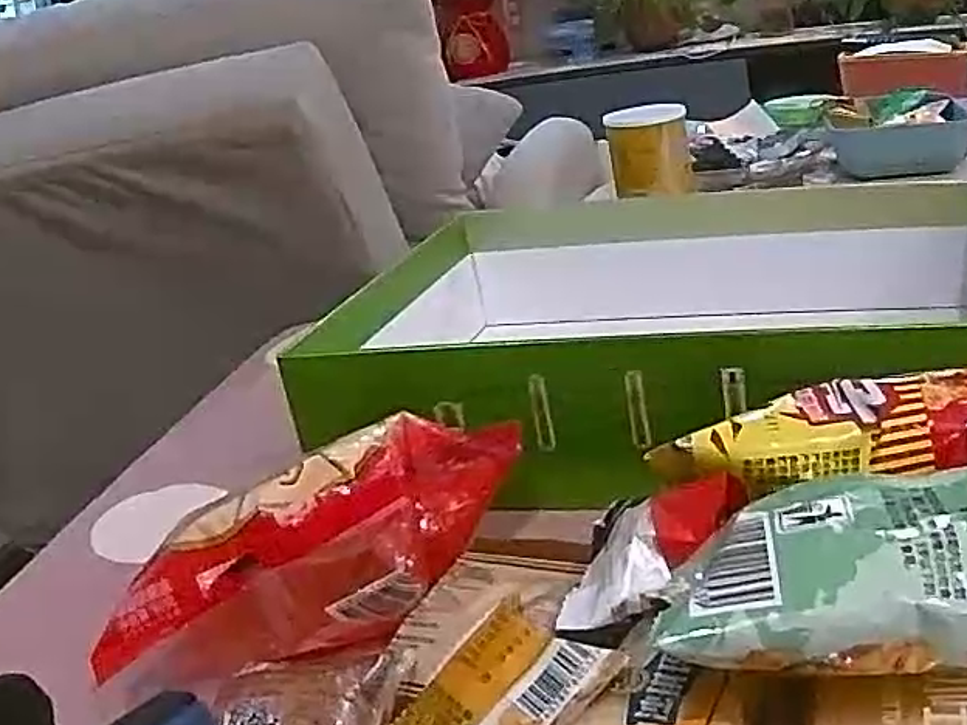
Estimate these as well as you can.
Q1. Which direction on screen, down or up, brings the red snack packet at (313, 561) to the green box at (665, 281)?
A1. up

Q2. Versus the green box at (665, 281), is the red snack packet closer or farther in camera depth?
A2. closer

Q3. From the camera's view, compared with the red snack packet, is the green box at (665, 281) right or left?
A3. right

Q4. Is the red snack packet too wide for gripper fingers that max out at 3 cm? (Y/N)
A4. Y

